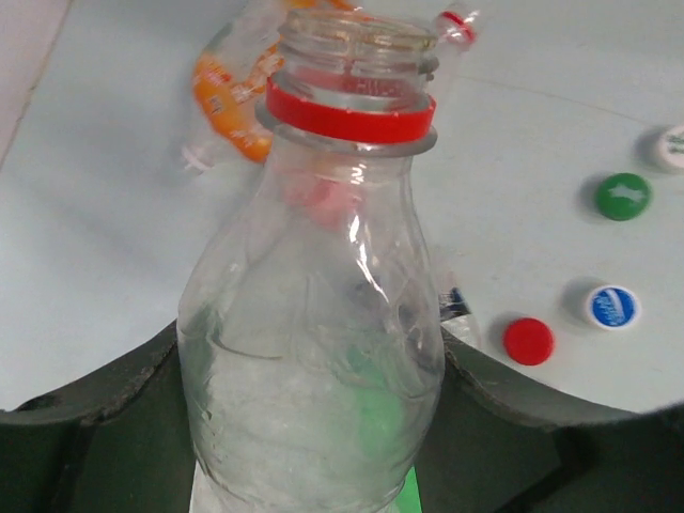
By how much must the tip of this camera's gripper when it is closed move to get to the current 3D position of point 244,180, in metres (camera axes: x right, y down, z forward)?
(-0.077, -0.086, 0.255)

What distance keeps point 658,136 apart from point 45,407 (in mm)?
363

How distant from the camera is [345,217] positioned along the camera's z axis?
0.285 ft

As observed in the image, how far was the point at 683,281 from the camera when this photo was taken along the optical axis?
11.61 inches

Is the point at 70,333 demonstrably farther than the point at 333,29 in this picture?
Yes

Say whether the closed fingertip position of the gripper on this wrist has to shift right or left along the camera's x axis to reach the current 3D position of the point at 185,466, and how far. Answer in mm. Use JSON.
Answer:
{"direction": "left", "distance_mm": 29}

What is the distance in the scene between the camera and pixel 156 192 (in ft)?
1.43

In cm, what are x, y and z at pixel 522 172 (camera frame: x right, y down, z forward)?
(12.7, -6.0, 33.3)

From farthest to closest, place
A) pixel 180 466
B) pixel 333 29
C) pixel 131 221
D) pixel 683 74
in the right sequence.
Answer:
pixel 131 221 > pixel 683 74 > pixel 180 466 > pixel 333 29

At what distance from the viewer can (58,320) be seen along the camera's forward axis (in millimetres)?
454

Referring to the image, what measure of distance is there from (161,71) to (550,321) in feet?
1.38

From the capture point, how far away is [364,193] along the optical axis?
0.09m

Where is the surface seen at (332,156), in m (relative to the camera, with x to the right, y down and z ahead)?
(-0.002, -0.018, 0.084)

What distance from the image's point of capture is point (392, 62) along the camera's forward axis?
0.08 m

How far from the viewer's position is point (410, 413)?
9.5cm

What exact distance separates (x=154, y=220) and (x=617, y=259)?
0.38 meters

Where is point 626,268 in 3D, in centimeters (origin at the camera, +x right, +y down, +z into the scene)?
(18.4, 0.8, 30.5)

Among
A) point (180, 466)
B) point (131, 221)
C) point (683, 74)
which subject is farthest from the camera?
point (131, 221)

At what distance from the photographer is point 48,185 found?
0.49 m

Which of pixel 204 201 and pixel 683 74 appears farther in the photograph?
pixel 204 201

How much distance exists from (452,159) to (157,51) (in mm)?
324

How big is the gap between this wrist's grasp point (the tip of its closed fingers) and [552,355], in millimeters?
226

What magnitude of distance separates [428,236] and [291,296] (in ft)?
0.89

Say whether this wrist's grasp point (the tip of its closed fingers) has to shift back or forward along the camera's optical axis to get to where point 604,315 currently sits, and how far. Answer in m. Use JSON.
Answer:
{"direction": "forward", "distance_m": 0.144}

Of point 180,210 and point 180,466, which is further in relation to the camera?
point 180,210

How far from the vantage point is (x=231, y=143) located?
36.5 centimetres

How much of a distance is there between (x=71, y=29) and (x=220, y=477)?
589mm
